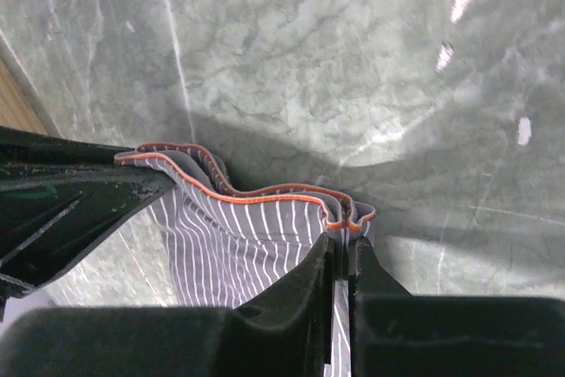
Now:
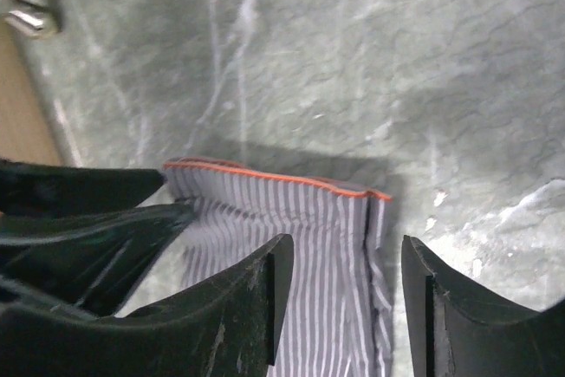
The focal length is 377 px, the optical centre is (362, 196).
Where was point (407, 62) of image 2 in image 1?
out of view
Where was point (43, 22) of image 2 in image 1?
out of view
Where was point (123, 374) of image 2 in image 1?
on the gripper
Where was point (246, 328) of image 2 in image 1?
on the gripper
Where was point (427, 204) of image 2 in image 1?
[438, 20]
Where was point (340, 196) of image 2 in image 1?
moved
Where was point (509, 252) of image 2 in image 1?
out of view
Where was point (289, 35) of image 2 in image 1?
out of view
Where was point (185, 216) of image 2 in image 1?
moved
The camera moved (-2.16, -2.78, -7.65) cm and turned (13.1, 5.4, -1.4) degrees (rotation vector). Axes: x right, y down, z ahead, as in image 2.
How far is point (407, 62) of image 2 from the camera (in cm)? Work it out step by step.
Same point in image 1: out of view, so can't triangulate
Depth by eye ≈ 17.8 cm
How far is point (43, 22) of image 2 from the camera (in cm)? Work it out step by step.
Same point in image 1: out of view, so can't triangulate
Depth by eye ≈ 27.9 cm
